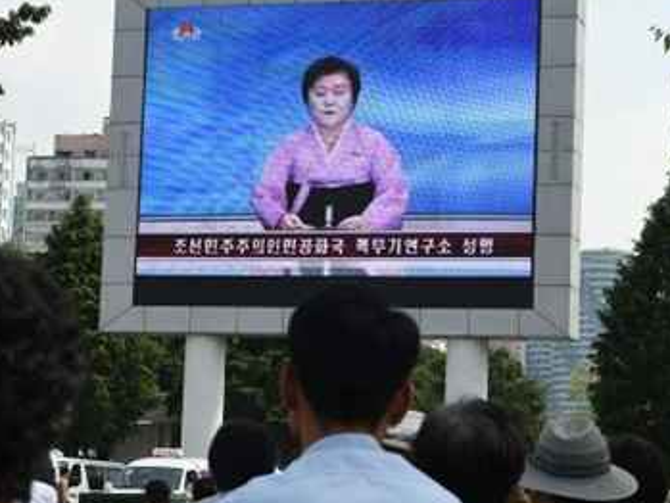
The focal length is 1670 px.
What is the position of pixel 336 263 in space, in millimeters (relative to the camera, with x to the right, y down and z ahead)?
(28, 180, 24062)

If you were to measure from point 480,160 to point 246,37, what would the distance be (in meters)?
4.29

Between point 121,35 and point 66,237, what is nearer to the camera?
point 121,35

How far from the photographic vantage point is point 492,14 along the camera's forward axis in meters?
24.6

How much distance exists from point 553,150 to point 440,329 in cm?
301

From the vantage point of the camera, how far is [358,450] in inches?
105

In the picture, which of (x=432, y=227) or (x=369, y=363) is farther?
(x=432, y=227)

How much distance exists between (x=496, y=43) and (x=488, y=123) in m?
1.28

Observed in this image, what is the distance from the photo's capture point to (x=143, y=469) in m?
24.8

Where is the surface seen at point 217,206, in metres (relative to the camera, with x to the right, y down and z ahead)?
(-1.75, -0.67, 24.97)

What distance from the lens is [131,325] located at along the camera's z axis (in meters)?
25.8

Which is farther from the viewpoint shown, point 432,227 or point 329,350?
point 432,227

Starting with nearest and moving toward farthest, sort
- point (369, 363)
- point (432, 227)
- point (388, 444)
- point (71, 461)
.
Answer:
point (369, 363) → point (388, 444) → point (432, 227) → point (71, 461)

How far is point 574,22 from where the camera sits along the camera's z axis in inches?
950

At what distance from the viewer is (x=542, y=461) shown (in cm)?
426

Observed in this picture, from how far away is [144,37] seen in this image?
2632 cm

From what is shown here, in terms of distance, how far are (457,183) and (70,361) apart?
22191 millimetres

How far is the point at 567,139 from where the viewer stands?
23785 mm

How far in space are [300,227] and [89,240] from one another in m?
31.4

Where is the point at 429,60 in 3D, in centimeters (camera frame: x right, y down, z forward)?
(138, -279, 2452)

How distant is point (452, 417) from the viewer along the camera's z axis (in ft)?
12.2

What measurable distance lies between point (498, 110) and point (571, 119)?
1.08 metres

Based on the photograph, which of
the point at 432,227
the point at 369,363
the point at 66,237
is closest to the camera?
the point at 369,363
